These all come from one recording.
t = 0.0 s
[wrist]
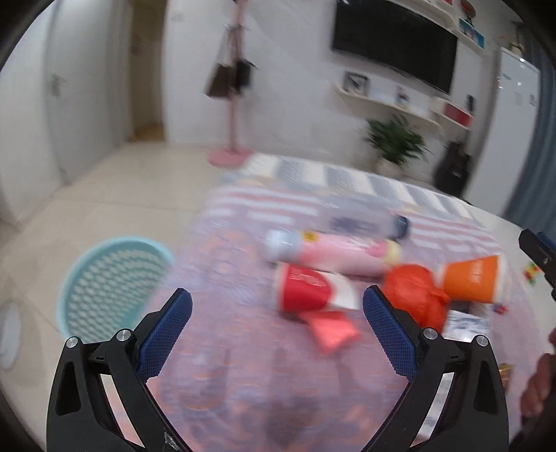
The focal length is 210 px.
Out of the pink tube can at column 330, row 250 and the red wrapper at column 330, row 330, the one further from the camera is the pink tube can.
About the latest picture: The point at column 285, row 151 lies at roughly 168.9 centimeters from the camera.
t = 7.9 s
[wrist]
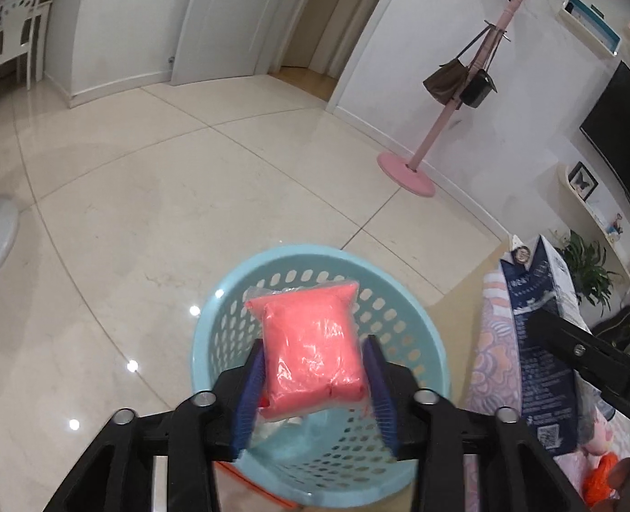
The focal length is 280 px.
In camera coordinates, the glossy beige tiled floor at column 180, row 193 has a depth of 76.6 centimeters.
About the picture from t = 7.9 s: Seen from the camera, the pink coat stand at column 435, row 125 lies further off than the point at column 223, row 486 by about 87.8 centimeters.
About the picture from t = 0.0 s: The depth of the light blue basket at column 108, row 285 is 36.0 centimeters.
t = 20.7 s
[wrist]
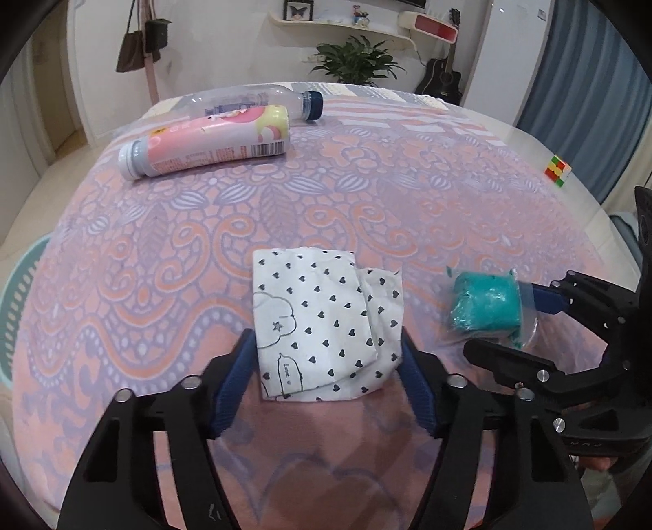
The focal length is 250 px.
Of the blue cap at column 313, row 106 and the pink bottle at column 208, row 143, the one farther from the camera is the blue cap.
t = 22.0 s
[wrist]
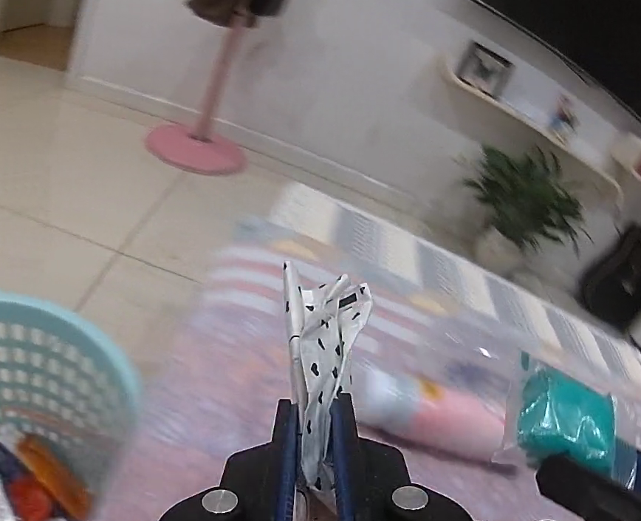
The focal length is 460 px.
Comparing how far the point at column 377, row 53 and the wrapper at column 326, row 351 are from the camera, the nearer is the wrapper at column 326, row 351.
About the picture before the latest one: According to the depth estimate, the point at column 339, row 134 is 26.4 centimeters from the camera.
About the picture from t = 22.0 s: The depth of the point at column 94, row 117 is 150.5 centimeters.
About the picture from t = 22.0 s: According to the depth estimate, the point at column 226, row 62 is 139.5 centimeters from the camera.
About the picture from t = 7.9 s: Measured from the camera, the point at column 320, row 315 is 11.5 centimeters away.
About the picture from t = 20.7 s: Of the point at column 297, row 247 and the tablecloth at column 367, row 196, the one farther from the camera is the tablecloth at column 367, row 196.
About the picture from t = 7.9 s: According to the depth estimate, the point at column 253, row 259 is 27.7 centimeters from the camera.
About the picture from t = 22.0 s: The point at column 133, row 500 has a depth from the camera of 20.6 centimeters.
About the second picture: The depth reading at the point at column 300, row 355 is 10.2 centimeters.
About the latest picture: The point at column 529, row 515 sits 30.1 centimeters from the camera.
